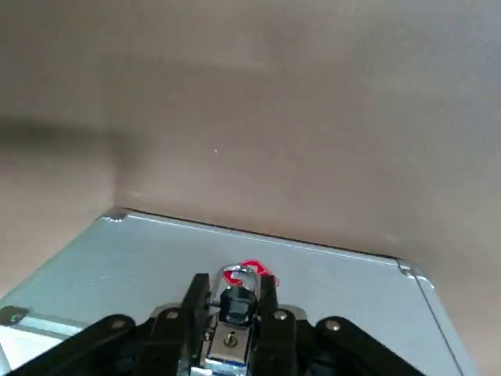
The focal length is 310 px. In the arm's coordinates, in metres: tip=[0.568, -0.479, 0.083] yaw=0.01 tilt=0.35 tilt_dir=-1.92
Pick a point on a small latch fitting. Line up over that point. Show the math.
Small latch fitting: pixel (237, 298)
Where the gripper would land: (235, 290)
Error right in the picture ≈ 0.005 m
Error up in the picture ≈ 0.014 m (as if seen from straight overhead; perspective puts the point's pixel below the landing spot)
Picture right, in the arm's axes = (cos(yaw), sin(yaw)) = (cos(0.01), sin(0.01)) = (1.000, 0.010)
Picture up, in the arm's axes = (-sin(yaw), cos(yaw)) = (-0.010, 1.000)
Move = error right * picture right + error up * picture up = 0.005 * (1.000, 0.010) + 0.014 * (-0.010, 1.000) = (0.005, 0.014) m
New position = tip + move = (0.568, -0.479) + (0.005, 0.014) = (0.573, -0.465) m
Length of the move = sqrt(0.005^2 + 0.014^2) = 0.015 m
Already lined up (within 0.02 m)? 0.015 < 0.02, so yes
